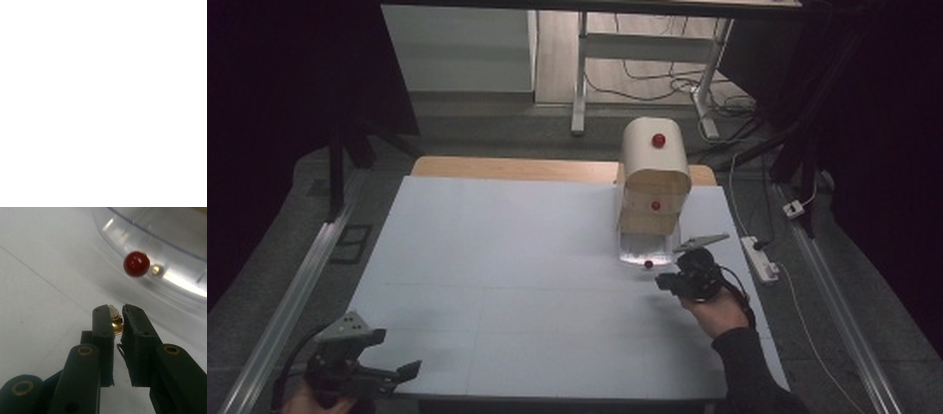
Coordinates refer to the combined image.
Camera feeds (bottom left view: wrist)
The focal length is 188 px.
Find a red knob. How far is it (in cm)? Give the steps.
Position in the image: (137, 263)
Edges: (123, 264), (149, 264)
Size in pixels = 149 - 123 = 26 px
True size ~ 1.7 cm
Depth = focal length * true size / size in pixels = 188 * 1.7 / 26 = 12.3 cm
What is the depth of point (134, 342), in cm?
7.8
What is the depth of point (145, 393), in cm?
13.4
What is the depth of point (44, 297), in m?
0.169
